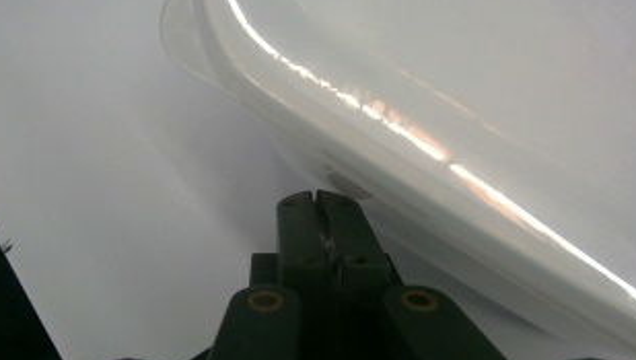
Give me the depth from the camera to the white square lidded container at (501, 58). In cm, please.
The camera is 12.7 cm from the white square lidded container at (501, 58).
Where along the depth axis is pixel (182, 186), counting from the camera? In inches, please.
Pixel (182, 186) sits about 5.3 in away.
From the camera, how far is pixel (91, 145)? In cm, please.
The camera is 13.7 cm from pixel (91, 145).
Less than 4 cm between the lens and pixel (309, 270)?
No
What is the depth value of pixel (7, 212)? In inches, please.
5.2 in.
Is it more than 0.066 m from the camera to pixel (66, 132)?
Yes
